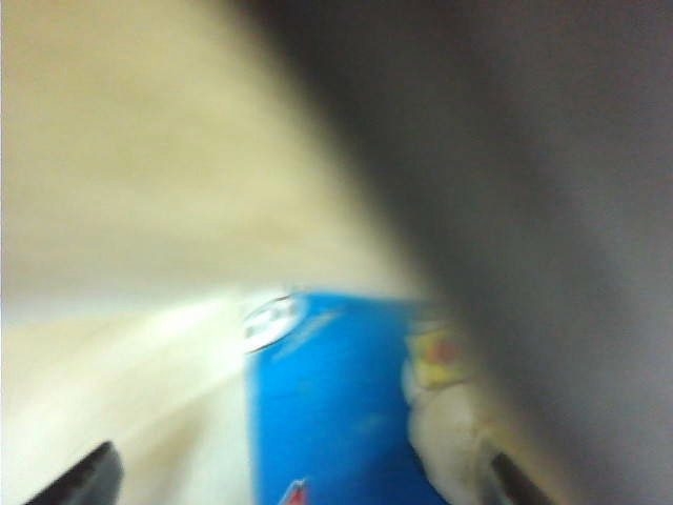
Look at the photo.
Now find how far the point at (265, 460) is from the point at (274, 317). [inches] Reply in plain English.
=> The point at (274, 317) and the point at (265, 460) are 1.8 in apart.
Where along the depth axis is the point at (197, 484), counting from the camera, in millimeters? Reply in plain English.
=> The point at (197, 484) has a depth from the camera of 144 mm.
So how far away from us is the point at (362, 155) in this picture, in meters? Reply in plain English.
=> From where the picture was taken, the point at (362, 155) is about 0.192 m away.
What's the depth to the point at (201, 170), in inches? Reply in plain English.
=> In this image, the depth of the point at (201, 170) is roughly 8.1 in.
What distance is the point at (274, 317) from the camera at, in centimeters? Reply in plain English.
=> From where the picture was taken, the point at (274, 317) is about 16.7 cm away.
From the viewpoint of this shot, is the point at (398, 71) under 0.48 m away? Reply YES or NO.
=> YES
